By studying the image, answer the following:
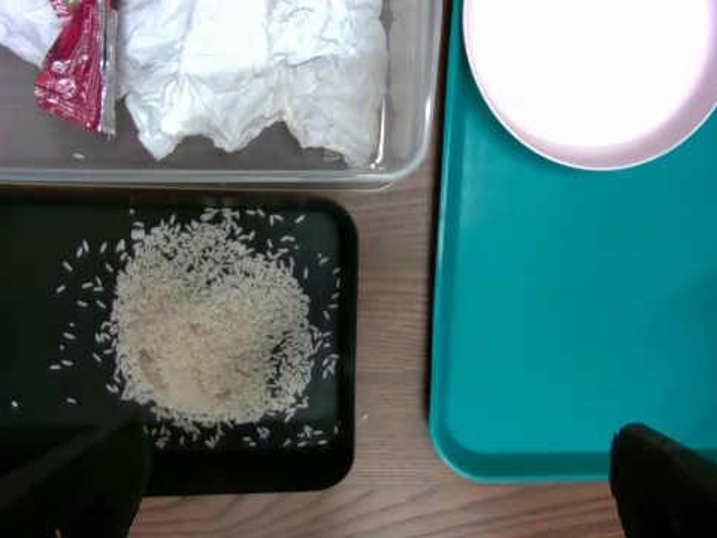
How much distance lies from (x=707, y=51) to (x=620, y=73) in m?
0.060

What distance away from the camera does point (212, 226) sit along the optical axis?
1.050ft

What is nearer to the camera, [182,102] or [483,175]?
[182,102]

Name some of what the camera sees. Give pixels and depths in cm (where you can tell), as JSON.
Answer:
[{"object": "red wrapper", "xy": [69, 73], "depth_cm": 25.8}, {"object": "clear tub", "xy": [417, 90]}]

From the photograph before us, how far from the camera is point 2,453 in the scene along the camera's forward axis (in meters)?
0.336

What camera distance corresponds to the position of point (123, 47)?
0.276 m

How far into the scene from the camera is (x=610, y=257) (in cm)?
33.9

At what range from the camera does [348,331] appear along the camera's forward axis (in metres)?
0.335

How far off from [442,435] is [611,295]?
0.159 meters

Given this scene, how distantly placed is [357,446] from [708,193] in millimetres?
313

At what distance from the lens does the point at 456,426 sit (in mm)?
351

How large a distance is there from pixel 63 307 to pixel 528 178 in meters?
0.320

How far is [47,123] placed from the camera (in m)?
0.307

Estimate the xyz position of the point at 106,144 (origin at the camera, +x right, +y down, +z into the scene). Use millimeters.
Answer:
(-156, -78, 308)

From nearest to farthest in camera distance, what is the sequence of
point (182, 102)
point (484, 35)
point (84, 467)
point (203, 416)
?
point (84, 467) → point (182, 102) → point (484, 35) → point (203, 416)

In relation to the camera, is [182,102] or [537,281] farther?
[537,281]

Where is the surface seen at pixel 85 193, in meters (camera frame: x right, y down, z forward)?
(-0.171, -0.047, 0.312)

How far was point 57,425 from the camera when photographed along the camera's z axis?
0.335 metres
